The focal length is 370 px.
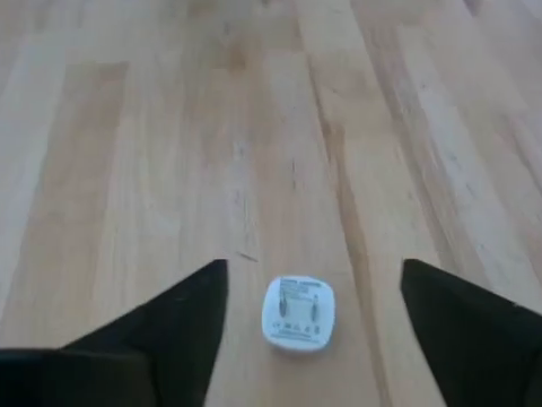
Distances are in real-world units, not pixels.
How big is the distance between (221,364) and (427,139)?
182 mm

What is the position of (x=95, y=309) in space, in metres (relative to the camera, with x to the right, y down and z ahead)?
(-0.092, 0.055, 0.192)

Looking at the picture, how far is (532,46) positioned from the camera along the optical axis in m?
0.271

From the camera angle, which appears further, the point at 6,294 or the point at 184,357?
the point at 6,294

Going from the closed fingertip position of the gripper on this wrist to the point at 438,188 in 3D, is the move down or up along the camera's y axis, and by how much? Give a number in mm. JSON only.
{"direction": "up", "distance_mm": 29}

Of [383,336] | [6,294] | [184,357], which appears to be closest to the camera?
[184,357]

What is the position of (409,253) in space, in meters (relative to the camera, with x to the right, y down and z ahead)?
(0.075, 0.027, 0.195)

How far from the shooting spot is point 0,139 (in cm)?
25.8

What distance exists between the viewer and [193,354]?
0.252 ft

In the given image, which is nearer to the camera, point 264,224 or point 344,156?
point 264,224

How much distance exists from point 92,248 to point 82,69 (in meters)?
0.160

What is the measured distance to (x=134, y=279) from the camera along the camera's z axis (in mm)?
199

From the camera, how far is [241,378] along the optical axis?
17.0 cm

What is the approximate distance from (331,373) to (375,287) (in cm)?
4.8

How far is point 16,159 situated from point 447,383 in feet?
0.909

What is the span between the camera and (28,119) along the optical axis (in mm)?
266

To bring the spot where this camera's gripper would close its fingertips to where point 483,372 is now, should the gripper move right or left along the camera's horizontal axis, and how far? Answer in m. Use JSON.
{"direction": "right", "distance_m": 0.028}

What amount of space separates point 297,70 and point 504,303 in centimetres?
23.4

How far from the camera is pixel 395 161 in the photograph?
22.6 cm

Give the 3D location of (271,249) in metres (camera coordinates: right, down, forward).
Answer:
(0.000, 0.025, 0.202)

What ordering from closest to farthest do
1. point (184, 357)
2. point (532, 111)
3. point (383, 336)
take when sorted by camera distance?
point (184, 357)
point (383, 336)
point (532, 111)

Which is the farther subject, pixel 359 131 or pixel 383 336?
pixel 359 131

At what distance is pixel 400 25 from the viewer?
0.961 ft

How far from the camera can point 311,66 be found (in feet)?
0.902

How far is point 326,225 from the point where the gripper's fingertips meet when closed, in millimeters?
100

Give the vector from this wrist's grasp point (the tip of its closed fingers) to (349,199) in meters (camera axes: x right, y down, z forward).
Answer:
(0.034, -0.023, 0.106)
